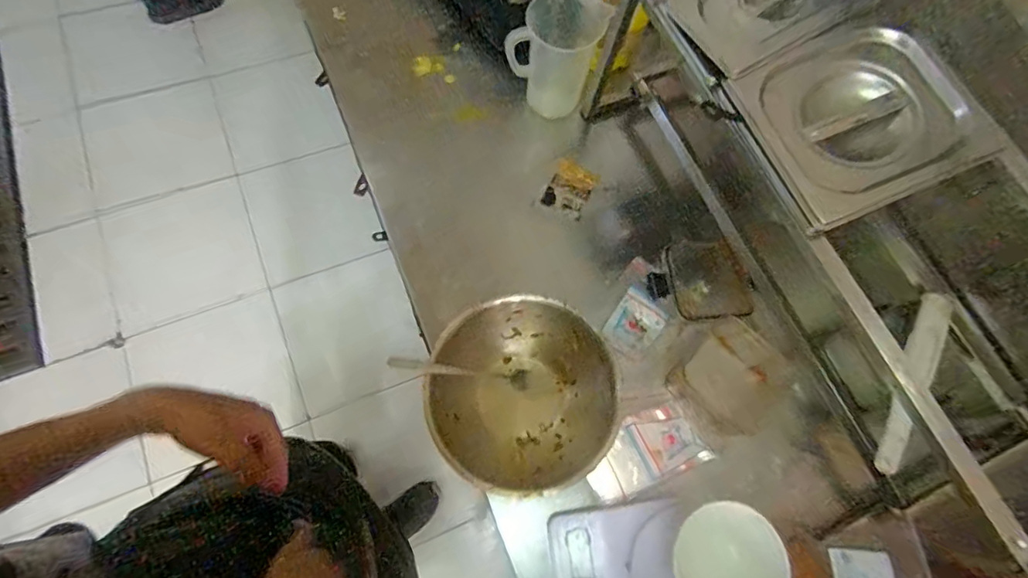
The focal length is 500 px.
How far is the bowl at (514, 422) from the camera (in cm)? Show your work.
Edges: (521, 294), (521, 495)
Actual span ~ 21.5 cm
Span in the image = 495 - 294 = 201 px
Distance from the camera = focal length * actual span / span in the image = 500 * 21.5 / 201 = 53.5 cm
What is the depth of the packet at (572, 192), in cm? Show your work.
Edges: (582, 166), (557, 211)
Actual span ~ 7.1 cm
Span in the image = sqrt((582 - 557)**2 + (211 - 166)**2) = 51 px
Distance from the camera = focal length * actual span / span in the image = 500 * 7.1 / 51 = 69.6 cm
